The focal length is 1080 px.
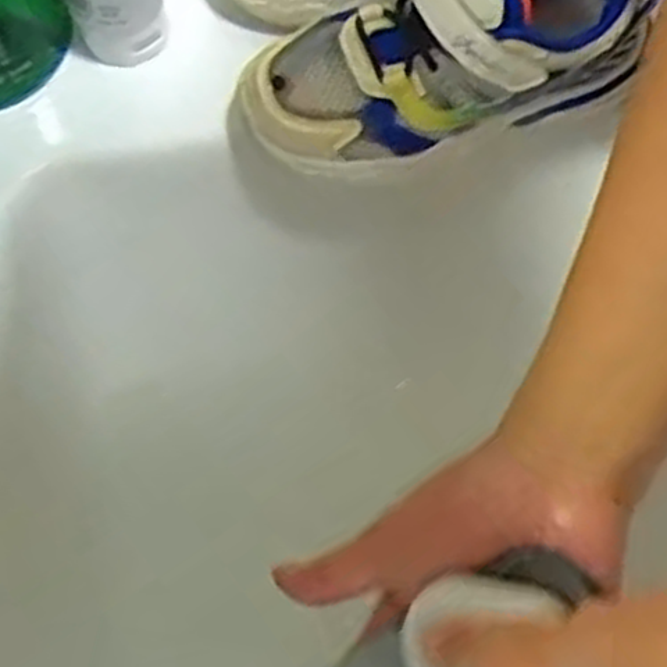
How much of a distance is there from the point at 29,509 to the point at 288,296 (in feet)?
0.477

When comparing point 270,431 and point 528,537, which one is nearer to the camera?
point 528,537

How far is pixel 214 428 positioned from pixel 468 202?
15.9 centimetres

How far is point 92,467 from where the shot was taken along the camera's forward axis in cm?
49.0

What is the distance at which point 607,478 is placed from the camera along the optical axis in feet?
1.309

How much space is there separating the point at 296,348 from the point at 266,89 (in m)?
0.127

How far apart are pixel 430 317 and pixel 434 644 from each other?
17.4 cm

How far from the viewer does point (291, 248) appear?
0.508 m

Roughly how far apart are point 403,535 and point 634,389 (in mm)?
104

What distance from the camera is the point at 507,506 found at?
41.1 centimetres

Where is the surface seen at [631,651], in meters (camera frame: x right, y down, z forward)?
(0.090, 0.094, 0.342)

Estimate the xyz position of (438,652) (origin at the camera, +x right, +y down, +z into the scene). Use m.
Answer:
(0.036, 0.107, 0.388)

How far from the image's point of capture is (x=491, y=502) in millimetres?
413

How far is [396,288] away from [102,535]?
17.3 centimetres

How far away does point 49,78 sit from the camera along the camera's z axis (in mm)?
500

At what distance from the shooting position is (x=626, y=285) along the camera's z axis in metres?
0.394

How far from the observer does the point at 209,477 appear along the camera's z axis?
1.661 ft

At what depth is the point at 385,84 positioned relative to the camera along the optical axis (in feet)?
1.465

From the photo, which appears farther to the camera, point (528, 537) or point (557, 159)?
point (557, 159)

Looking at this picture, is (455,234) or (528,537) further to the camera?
(455,234)

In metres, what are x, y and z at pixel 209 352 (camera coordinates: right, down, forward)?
(-0.057, 0.008, 0.506)
